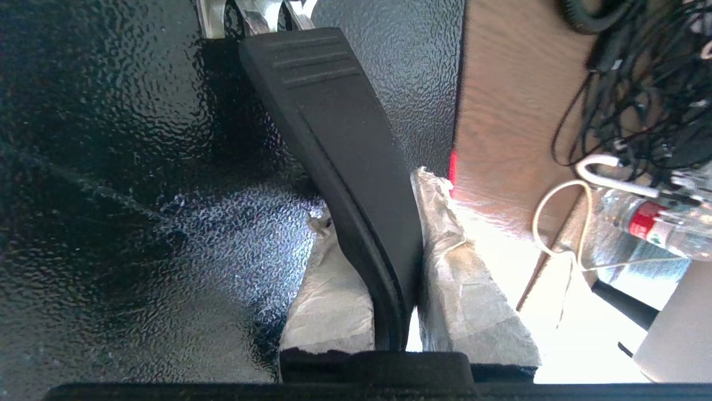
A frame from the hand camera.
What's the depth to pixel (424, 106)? From where the picture was taken, pixel (424, 106) is about 0.407 m away.
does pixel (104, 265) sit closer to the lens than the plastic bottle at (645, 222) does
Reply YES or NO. YES
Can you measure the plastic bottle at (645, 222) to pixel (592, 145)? In the real scene, the plastic bottle at (645, 222) and pixel (592, 145) are separated by 0.161 m, point to point.
